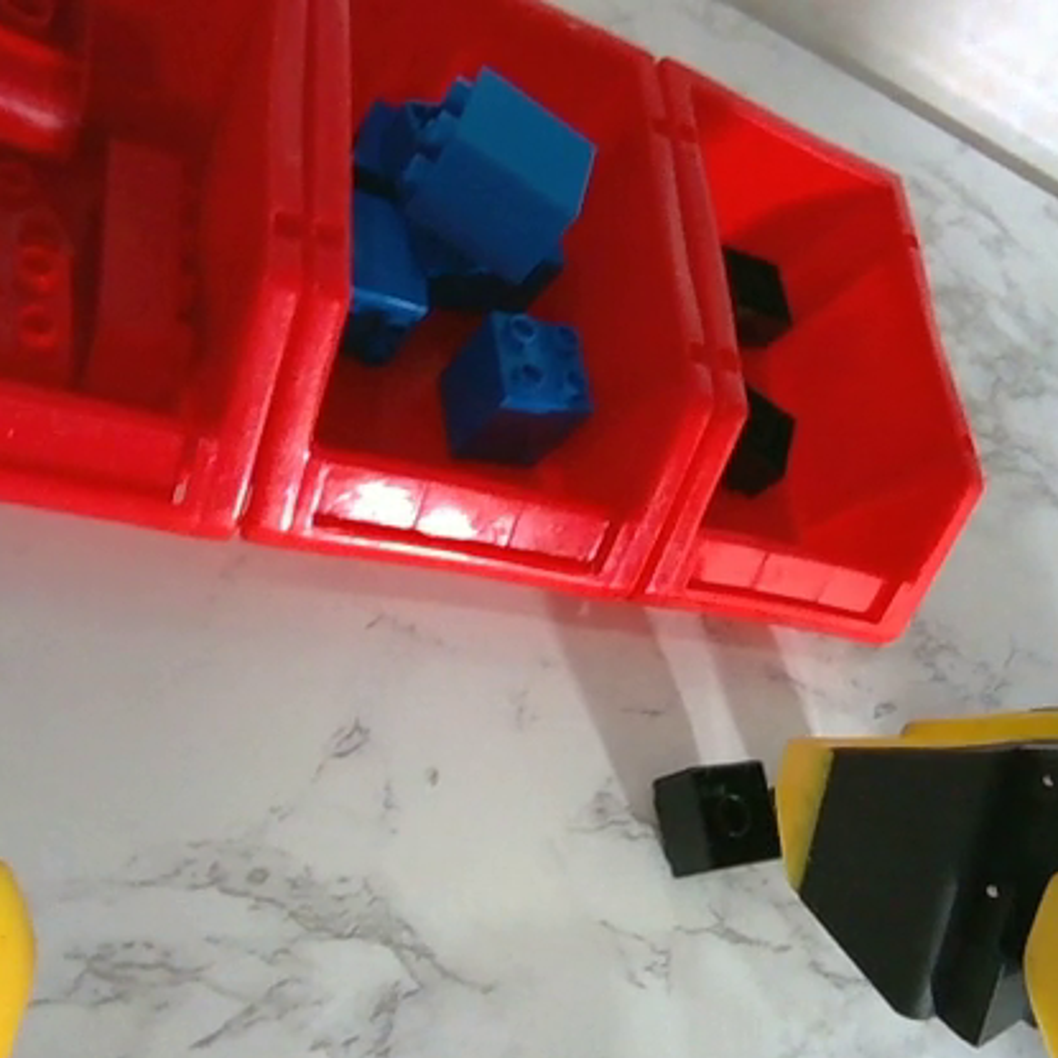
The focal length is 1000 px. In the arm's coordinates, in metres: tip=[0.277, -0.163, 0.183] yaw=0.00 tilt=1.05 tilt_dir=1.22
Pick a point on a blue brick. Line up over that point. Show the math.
Blue brick: at (388, 281)
Spot straight below the gripper: (141, 1001)
Error right in the picture ≈ 0.029 m
Error up in the picture ≈ 0.200 m
Picture right, in the arm's axes = (cos(yaw), sin(yaw)) = (cos(0.00), sin(0.00)) = (1.000, 0.000)
Picture up, in the arm's axes = (-sin(yaw), cos(yaw)) = (0.000, 1.000)
Move = error right · picture right + error up · picture up = 0.029 · (1.000, 0.000) + 0.200 · (0.000, 1.000) = (0.029, 0.200) m
Target = tip + move = (0.277, -0.163) + (0.029, 0.200) = (0.306, 0.037) m
Length of the move = √(0.029² + 0.200²) = 0.202 m
Already lined up (within 0.02 m)? 0.202 ≥ 0.02, so no
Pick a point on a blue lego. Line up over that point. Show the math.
Blue lego: at (518, 383)
Spot straight below the gripper: (141, 1001)
Error right in the picture ≈ 0.070 m
Error up in the picture ≈ 0.174 m
Picture right, in the arm's axes = (cos(yaw), sin(yaw)) = (cos(0.00), sin(0.00)) = (1.000, 0.000)
Picture up, in the arm's axes = (-sin(yaw), cos(yaw)) = (0.000, 1.000)
Move = error right · picture right + error up · picture up = 0.070 · (1.000, 0.000) + 0.174 · (0.000, 1.000) = (0.070, 0.174) m
Target = tip + move = (0.277, -0.163) + (0.070, 0.174) = (0.347, 0.011) m
Length of the move = √(0.070² + 0.174²) = 0.188 m
Already lined up (within 0.02 m)? 0.188 ≥ 0.02, so no
